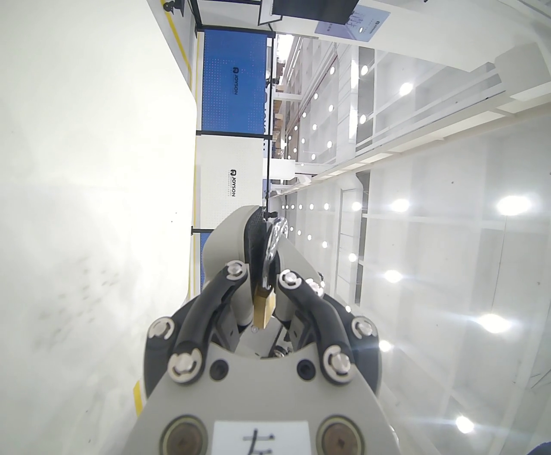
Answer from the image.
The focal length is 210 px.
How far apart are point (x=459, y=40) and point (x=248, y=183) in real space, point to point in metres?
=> 3.26 m.
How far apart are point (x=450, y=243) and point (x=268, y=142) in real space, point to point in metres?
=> 5.56 m.
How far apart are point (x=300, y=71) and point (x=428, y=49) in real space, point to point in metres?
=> 9.45 m.
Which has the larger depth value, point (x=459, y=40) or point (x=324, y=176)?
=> Point (x=324, y=176).
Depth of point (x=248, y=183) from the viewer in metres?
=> 3.03 m.
